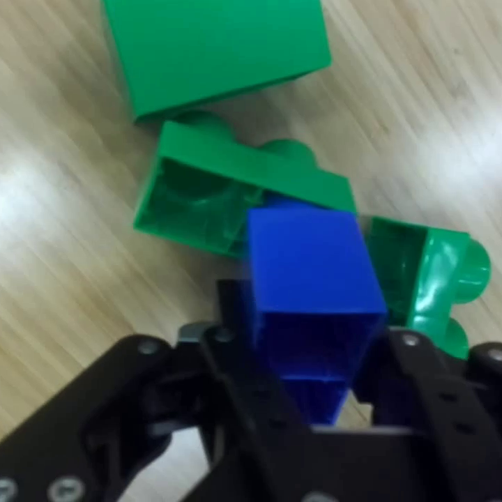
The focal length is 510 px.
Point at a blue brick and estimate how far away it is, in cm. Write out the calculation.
Location: (319, 261)
Endpoints: (252, 313), (384, 305)
Apparent size = √((384 − 252)² + (313 − 305)²) = 132 px
Physical size ≈ 3.2 cm
Distance from the camera = focal length × physical size / apparent size = 510 × 3.2 / 132 = 12.4 cm
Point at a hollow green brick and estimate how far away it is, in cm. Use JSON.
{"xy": [234, 165], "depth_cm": 14.6}
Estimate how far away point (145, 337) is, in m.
0.120
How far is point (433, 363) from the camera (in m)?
0.116
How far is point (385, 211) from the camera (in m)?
0.203
